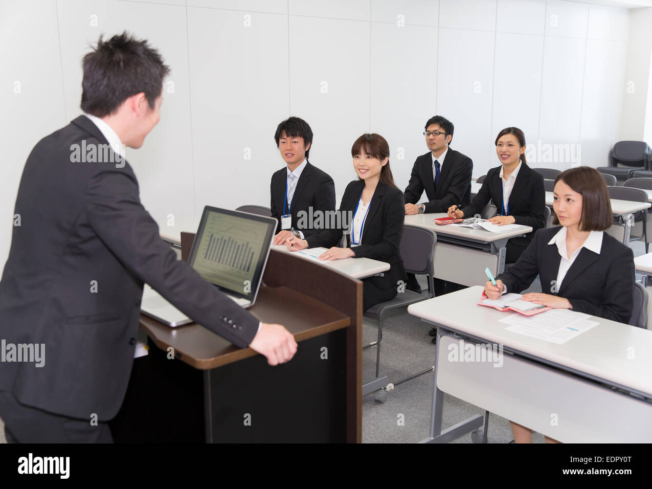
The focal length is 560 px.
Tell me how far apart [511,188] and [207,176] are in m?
2.90

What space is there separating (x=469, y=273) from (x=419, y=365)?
83 centimetres

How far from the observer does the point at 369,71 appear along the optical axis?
6564 mm

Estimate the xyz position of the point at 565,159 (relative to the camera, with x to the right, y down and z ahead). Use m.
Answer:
(3.94, -1.39, 9.29)

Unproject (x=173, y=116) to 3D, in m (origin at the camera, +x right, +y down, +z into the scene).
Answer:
(-1.43, -1.20, 5.28)

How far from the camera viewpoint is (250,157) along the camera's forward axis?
5.84 m

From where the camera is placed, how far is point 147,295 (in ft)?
6.04

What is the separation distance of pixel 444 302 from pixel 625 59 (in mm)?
9395

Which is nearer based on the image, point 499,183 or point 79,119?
point 79,119

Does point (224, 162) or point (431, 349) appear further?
point (224, 162)

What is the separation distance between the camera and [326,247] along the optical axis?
347cm

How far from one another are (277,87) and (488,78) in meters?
3.43

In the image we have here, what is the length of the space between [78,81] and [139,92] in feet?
13.0

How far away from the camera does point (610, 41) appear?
9.45 metres

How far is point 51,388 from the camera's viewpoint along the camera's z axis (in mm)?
1280

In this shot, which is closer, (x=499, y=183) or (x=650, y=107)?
(x=499, y=183)

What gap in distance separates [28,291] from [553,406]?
5.63 feet

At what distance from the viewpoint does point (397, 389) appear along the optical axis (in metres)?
3.24

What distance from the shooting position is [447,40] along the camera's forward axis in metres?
7.23

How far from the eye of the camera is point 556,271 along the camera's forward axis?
2.47 meters

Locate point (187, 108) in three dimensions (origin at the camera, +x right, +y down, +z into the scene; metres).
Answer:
(-1.32, -1.29, 5.36)

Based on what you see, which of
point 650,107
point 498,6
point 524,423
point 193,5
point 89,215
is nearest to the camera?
point 89,215

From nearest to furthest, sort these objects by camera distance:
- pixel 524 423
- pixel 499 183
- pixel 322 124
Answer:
pixel 524 423 → pixel 499 183 → pixel 322 124
